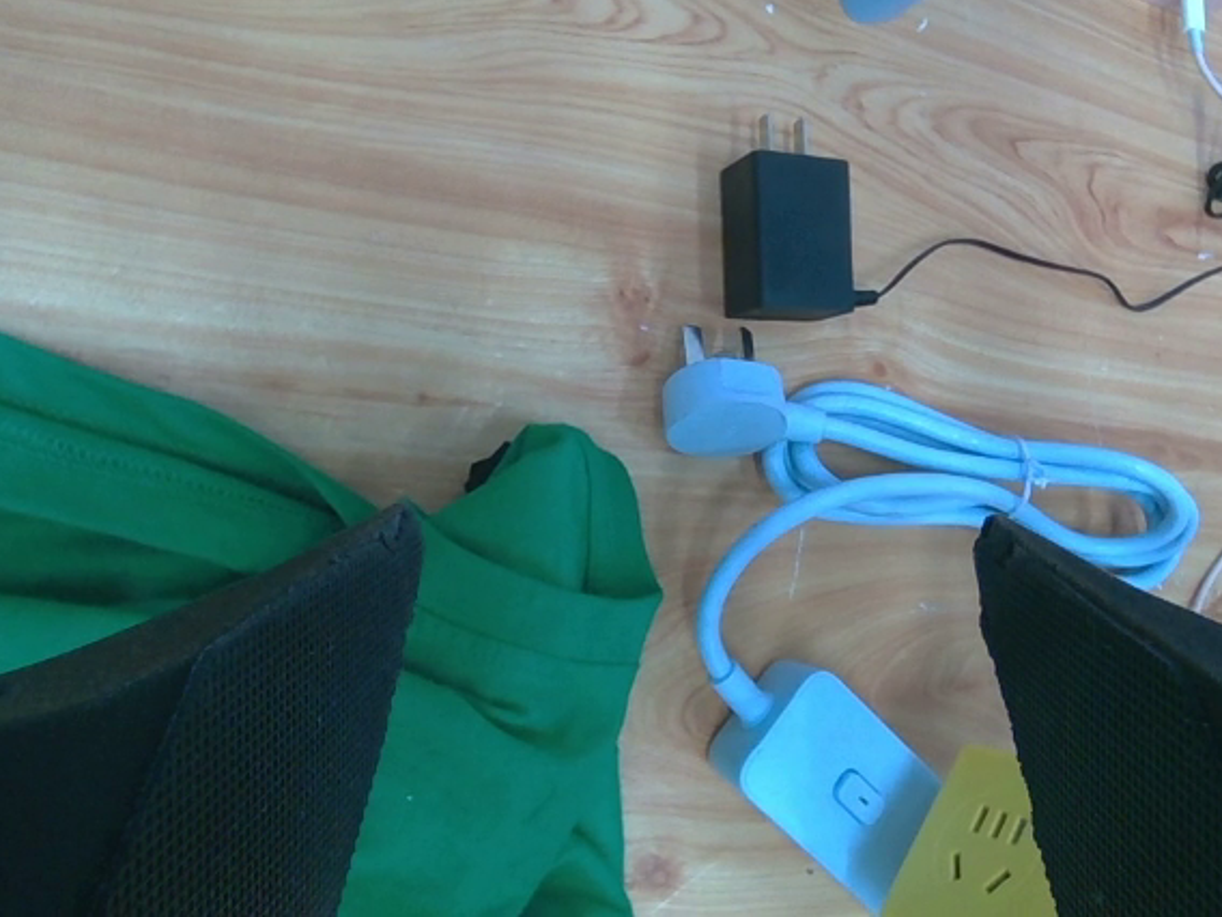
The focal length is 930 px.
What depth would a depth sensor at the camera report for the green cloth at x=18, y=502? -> 20.7 centimetres
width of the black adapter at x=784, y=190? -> 3.9 centimetres
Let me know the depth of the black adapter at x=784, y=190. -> 28.2 centimetres
